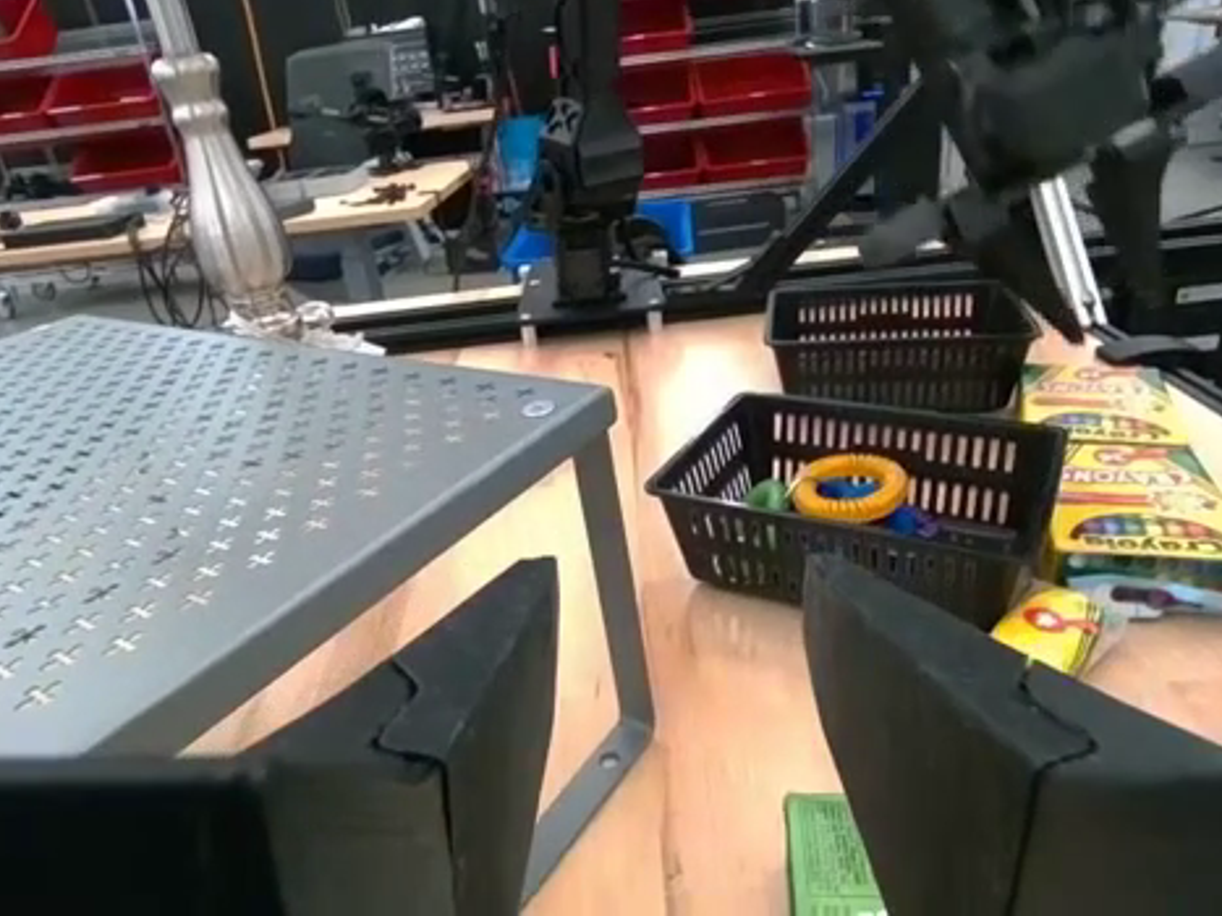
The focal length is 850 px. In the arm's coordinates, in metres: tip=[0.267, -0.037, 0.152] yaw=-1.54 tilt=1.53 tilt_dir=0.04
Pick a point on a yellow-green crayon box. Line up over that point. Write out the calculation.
Yellow-green crayon box: pixel (1100, 401)
Where the gripper would land: (708, 797)
Error right in the image ≈ 0.237 m
Error up in the image ≈ 0.331 m
Image right, in the arm's axes = (cos(yaw), sin(yaw)) = (cos(-1.54), sin(-1.54)) = (0.031, -1.000)
Image up, in the arm's axes = (-sin(yaw), cos(yaw)) = (1.000, 0.031)
Move = error right × image right + error up × image up = 0.237 × (0.031, -1.000) + 0.331 × (1.000, 0.031) = (0.338, -0.227) m
New position = tip + move = (0.267, -0.037) + (0.338, -0.227) = (0.605, -0.264) m
Length of the move = √(0.338² + (-0.227)²) = 0.407 m
Lined up before the move (within 0.02 m)? 0.407 ≥ 0.02, so no
